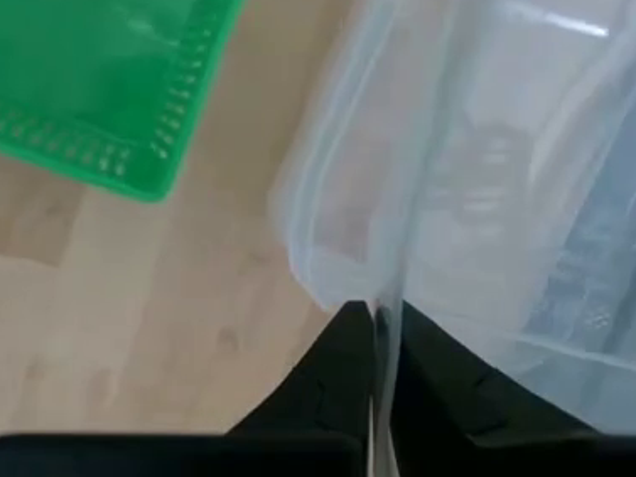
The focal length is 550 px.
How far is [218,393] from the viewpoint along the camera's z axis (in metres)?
0.318

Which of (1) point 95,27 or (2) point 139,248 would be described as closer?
(1) point 95,27

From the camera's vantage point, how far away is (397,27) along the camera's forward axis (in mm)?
297

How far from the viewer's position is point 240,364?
1.045 ft

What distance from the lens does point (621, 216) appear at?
319 millimetres

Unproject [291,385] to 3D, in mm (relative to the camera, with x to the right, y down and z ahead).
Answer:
(-3, 19, 71)

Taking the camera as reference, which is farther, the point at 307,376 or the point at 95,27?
the point at 95,27

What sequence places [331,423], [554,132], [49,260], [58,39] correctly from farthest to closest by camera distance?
[554,132], [49,260], [58,39], [331,423]

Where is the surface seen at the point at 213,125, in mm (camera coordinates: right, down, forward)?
(-54, -58, 282)

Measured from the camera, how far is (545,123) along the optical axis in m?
0.302

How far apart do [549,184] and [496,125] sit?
4.5 cm

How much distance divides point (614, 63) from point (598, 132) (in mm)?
39

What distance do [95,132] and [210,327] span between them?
0.120 meters

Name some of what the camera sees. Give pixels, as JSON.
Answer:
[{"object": "clear basket", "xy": [382, 265]}]

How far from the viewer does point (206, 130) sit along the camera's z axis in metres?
0.282

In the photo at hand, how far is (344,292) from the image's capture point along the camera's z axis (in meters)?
0.325

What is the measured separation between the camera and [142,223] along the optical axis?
0.930 ft

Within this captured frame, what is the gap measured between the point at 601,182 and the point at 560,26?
0.091 metres
